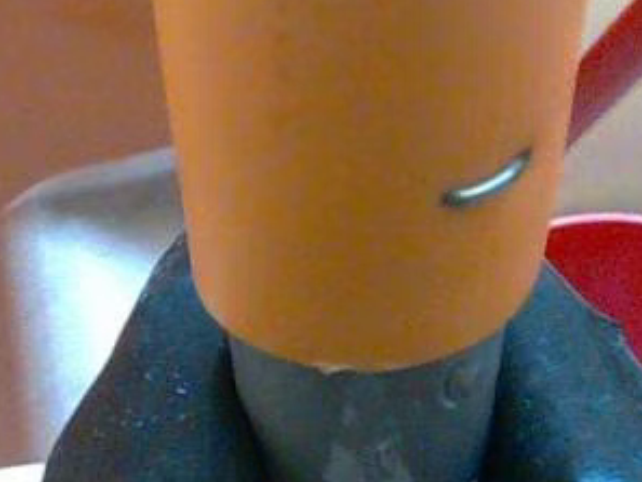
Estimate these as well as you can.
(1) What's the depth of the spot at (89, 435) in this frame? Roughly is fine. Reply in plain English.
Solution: From the lens, the spot at (89, 435) is about 6cm away.
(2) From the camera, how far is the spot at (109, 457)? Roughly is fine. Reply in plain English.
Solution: The distance from the camera to the spot at (109, 457) is 6cm.
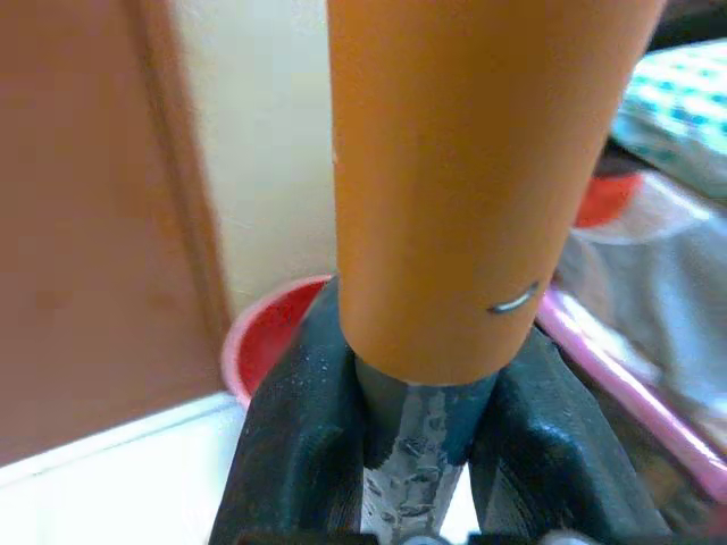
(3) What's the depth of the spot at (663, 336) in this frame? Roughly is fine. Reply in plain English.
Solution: From the lens, the spot at (663, 336) is about 56cm away.
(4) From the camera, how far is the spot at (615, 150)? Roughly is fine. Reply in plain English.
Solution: The distance from the camera to the spot at (615, 150) is 57cm.
